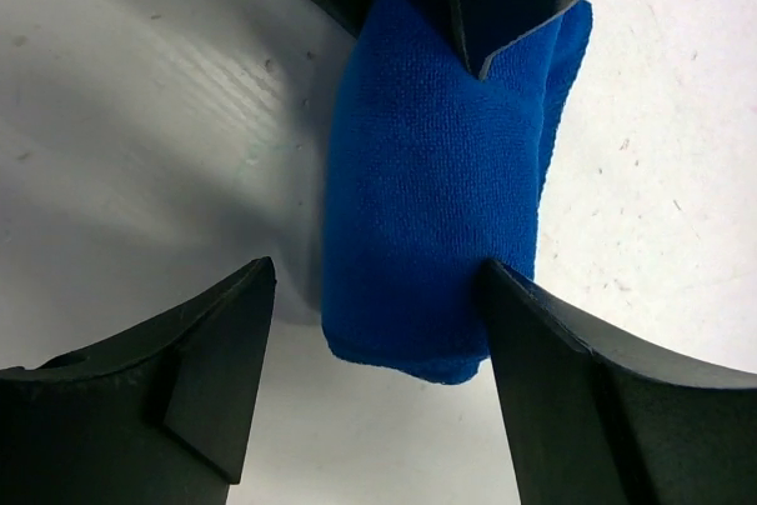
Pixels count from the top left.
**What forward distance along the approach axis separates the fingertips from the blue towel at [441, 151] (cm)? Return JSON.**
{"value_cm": 2.1}

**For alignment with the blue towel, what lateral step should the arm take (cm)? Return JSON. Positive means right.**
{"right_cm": 1.8}

